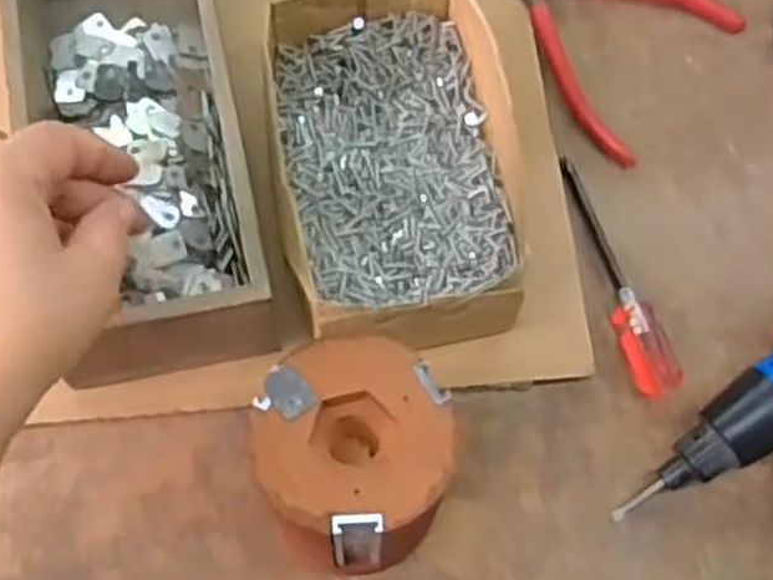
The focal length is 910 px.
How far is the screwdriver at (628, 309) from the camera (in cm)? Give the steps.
Edges: (558, 158), (665, 394)
Real size across the view ≈ 13.2 cm
Apparent size = √((665 − 558)² + (394 − 158)²) = 259 px
Depth = focal length × real size ÷ apparent size = 910 × 13.2 ÷ 259 = 46.4 cm
